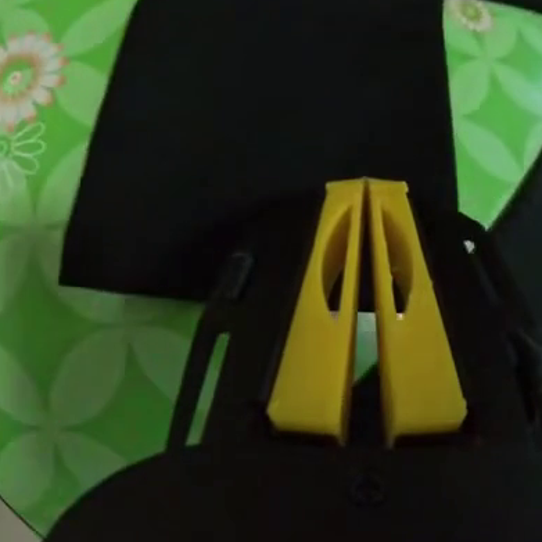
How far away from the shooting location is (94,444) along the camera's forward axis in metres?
0.260

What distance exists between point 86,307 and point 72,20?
25.2 centimetres

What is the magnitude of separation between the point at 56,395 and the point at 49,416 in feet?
0.057

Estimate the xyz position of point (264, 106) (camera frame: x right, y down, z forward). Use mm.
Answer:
(-9, -135, 306)

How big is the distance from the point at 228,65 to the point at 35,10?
208 mm

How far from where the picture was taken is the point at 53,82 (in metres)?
0.283

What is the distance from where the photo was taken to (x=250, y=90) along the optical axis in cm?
30.4

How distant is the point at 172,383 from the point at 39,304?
0.373 feet

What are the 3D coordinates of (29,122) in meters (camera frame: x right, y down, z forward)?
(-0.205, -0.109, 0.278)

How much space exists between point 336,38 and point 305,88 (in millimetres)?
63

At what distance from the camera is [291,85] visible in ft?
0.996

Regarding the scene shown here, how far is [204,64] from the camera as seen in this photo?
297 millimetres

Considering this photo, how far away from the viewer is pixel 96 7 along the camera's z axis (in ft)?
0.960

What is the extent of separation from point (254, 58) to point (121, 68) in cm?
11.5

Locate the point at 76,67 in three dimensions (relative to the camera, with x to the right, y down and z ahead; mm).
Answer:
(-174, -162, 286)

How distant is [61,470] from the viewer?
0.831 feet

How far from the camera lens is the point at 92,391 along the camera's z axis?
0.870 ft

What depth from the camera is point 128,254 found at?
0.903ft
